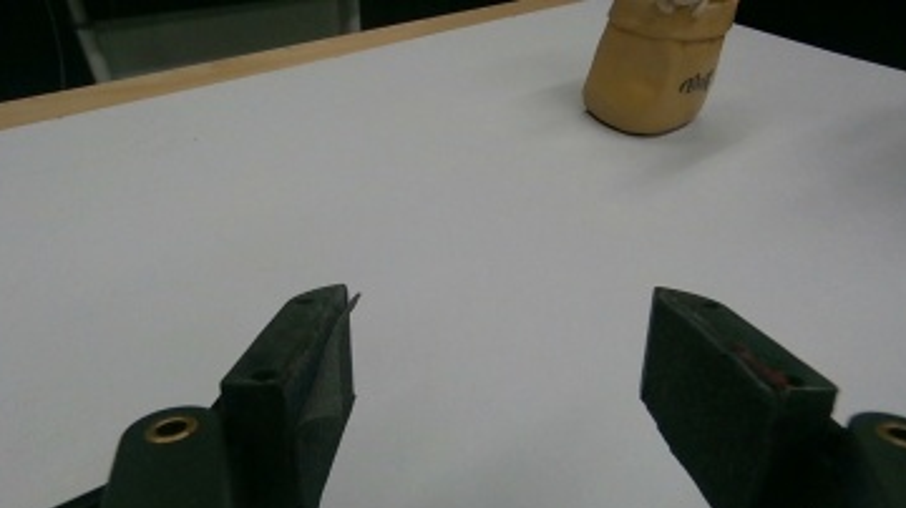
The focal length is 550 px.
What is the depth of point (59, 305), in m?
0.22
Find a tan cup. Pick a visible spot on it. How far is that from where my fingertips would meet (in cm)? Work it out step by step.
Where the fingertips would meet: at (492, 338), depth ≈ 11.4 cm
Tan cup: at (658, 49), depth ≈ 32.1 cm
Forward = object depth - fingertip depth = 32.1 - 11.4 = 20.7 cm
Right of the fingertips ≈ 11.6 cm
Down from the fingertips ≈ -15.8 cm
Straight-line distance = √(forward² + right² + down²) = √(20.7² + 11.6² + (-15.8)²) = 28.5 cm
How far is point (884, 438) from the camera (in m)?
0.06
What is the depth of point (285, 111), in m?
0.36
